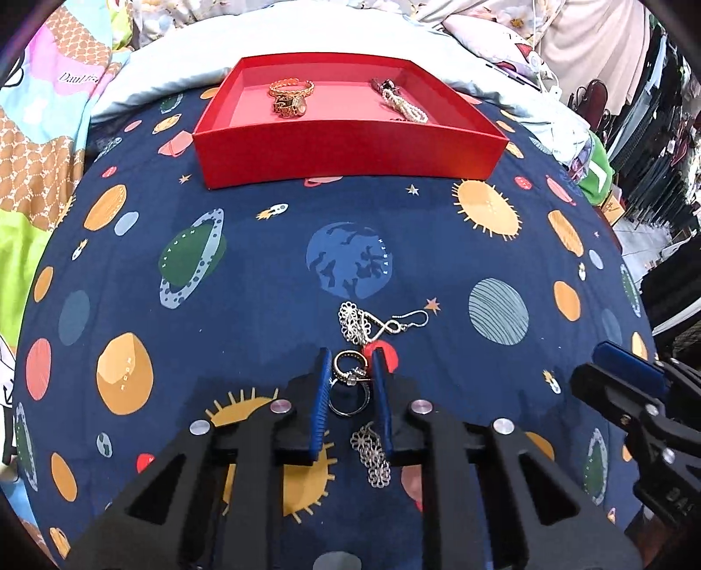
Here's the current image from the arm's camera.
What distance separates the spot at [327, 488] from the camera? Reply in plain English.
The spot at [327, 488] sits 99 millimeters from the camera.
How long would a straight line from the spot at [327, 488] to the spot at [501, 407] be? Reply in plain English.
A straight line from the spot at [327, 488] to the spot at [501, 407] would be 104 millimeters long.
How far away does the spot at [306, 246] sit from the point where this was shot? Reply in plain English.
The camera is separated from the spot at [306, 246] by 160 millimeters.
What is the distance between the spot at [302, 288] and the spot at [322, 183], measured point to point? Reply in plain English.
Measured in 3D, the distance from the spot at [302, 288] to the spot at [322, 183] is 86 millimeters.
